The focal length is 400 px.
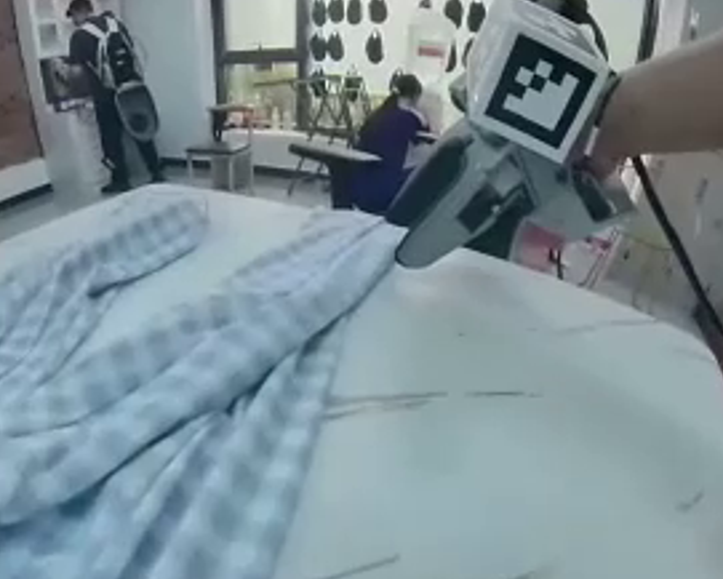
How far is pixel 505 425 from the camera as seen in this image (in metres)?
0.22

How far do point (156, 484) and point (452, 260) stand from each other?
13.14 inches

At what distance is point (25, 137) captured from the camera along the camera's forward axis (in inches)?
114.26

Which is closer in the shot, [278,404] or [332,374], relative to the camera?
[278,404]

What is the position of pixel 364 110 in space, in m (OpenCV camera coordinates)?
(0.066, -1.431, 3.311)

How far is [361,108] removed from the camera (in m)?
3.32

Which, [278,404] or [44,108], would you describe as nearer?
[278,404]

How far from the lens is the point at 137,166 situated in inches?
132.45

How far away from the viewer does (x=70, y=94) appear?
2.98 m

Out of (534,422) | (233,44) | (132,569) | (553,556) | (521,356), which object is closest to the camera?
(132,569)

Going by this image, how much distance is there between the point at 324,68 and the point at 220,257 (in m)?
3.68

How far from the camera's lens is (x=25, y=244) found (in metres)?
0.35

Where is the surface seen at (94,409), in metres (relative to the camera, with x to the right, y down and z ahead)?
(-0.137, 0.059, 0.171)

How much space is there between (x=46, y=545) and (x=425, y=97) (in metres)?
3.09

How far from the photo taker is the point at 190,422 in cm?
17.7

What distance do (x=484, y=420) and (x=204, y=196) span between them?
0.44m

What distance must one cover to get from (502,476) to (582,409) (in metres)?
0.09

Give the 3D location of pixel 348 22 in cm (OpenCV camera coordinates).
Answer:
(0.3, -223.2, 328.8)

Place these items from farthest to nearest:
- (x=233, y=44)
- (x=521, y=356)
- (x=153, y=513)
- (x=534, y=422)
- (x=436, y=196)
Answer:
(x=233, y=44) → (x=436, y=196) → (x=521, y=356) → (x=534, y=422) → (x=153, y=513)

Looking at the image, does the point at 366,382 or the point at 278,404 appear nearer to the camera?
the point at 278,404

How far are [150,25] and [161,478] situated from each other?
15.271 ft

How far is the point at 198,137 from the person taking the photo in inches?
149.35

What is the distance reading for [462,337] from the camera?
0.938 feet
